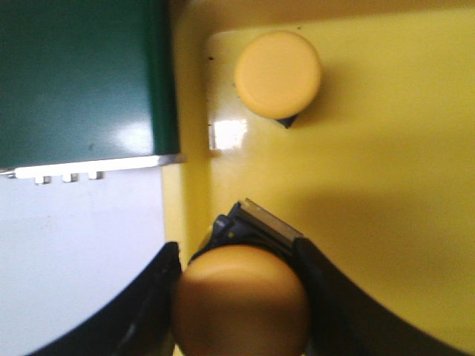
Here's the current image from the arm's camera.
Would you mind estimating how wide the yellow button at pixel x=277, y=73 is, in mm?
Roughly 38 mm.
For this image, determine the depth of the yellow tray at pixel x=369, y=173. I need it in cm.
Roughly 23.4 cm.
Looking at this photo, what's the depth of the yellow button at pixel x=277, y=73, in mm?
Roughly 162 mm.
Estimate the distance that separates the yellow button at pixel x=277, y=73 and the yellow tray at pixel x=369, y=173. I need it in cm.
Roughly 10.8 cm.
